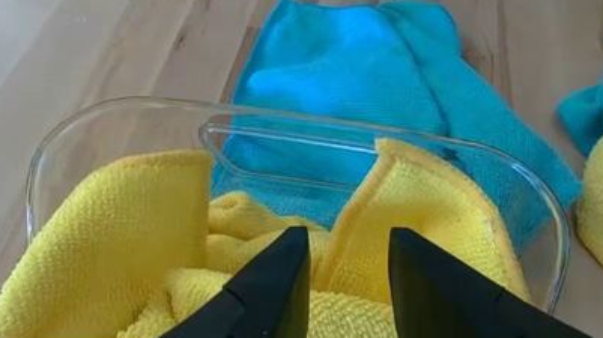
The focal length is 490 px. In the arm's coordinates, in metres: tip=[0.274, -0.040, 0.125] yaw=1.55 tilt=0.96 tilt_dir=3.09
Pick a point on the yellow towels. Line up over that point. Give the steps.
Yellow towels: pixel (127, 268)
Going straight down, the gripper lands at: (338, 308)
Error right in the picture ≈ -0.068 m
Error up in the picture ≈ 0.018 m
Picture right, in the arm's axes = (cos(yaw), sin(yaw)) = (cos(1.55), sin(1.55)) = (0.021, 1.000)
Picture up, in the arm's axes = (-sin(yaw), cos(yaw)) = (-1.000, 0.021)
Move = error right × picture right + error up × picture up = -0.068 × (0.021, 1.000) + 0.018 × (-1.000, 0.021) = (-0.019, -0.068) m
New position = tip + move = (0.274, -0.040) + (-0.019, -0.068) = (0.255, -0.108) m
Distance to move = √((-0.019)² + (-0.068)²) = 0.071 m
Lined up already (within 0.02 m)? 0.071 ≥ 0.02, so no
